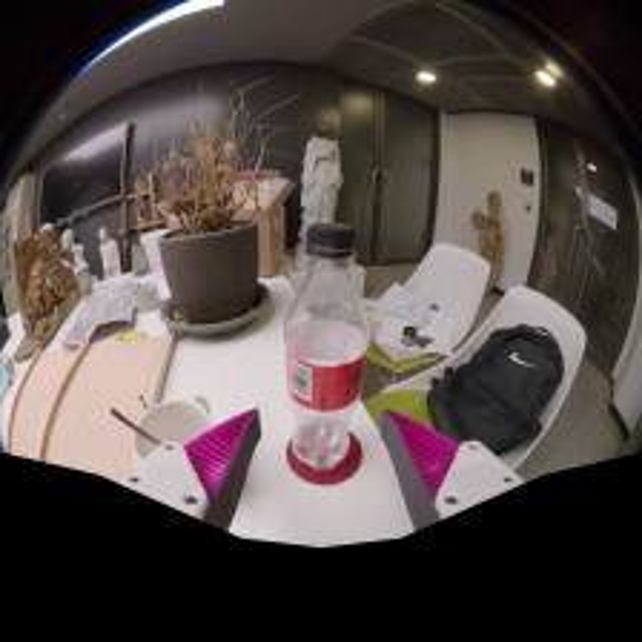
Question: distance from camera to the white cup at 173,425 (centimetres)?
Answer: 21.8 cm

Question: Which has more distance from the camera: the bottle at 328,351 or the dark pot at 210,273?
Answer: The dark pot

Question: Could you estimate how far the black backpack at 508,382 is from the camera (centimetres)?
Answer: 50.5 cm

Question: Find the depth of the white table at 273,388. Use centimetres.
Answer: 36.2 cm

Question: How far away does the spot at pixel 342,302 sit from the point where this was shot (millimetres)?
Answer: 144 mm

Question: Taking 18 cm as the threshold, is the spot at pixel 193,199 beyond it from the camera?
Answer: Yes

